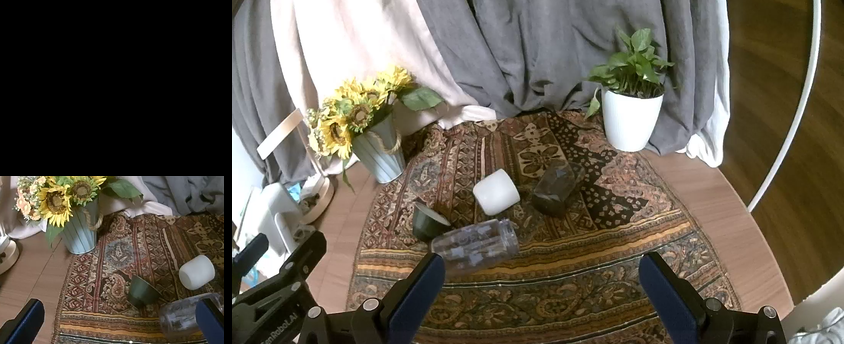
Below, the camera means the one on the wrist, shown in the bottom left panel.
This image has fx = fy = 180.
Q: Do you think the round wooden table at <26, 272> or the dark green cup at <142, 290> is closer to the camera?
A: The dark green cup
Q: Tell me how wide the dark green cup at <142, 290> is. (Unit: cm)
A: 6.1 centimeters
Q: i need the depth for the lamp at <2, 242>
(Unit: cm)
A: 54.9 centimeters
